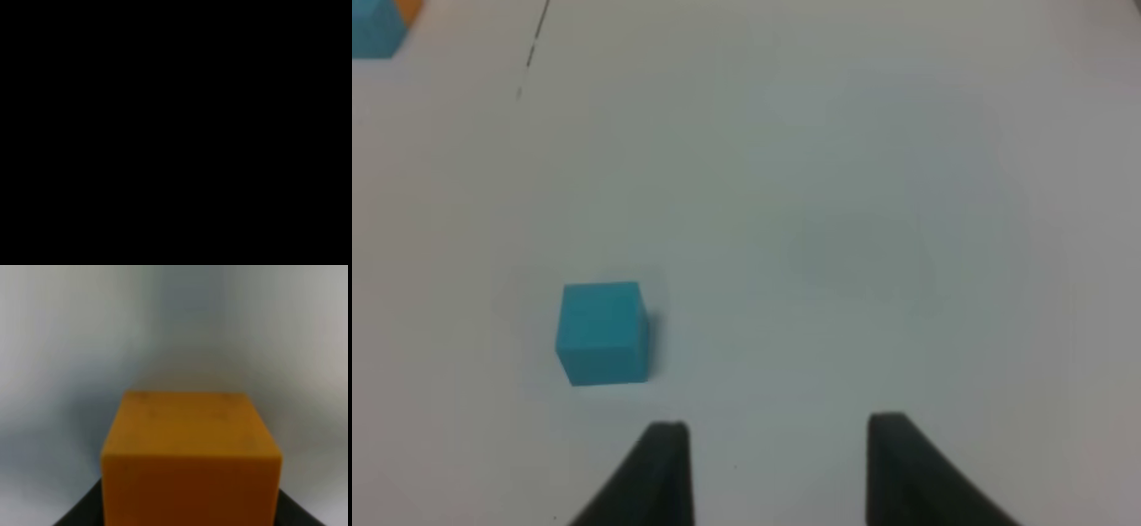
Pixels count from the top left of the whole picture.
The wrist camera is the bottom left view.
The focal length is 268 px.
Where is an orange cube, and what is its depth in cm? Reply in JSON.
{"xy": [189, 449], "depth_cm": 6.4}
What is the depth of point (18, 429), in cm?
10.1
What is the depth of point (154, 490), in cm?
6.5
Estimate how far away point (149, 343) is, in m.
0.091
